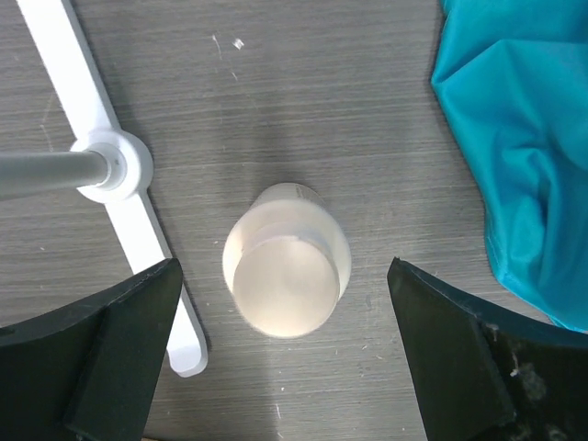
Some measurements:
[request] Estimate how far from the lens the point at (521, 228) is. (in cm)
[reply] About 28.9 centimeters.
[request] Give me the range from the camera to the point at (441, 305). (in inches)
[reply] It's roughly 3.9 inches from the lens.
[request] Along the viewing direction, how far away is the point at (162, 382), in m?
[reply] It's 0.338 meters away.
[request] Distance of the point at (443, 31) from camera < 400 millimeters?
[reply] Yes.
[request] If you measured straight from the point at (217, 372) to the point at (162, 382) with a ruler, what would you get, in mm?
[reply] Roughly 54 millimeters.
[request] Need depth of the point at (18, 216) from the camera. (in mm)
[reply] Roughly 308 millimeters from the viewpoint.
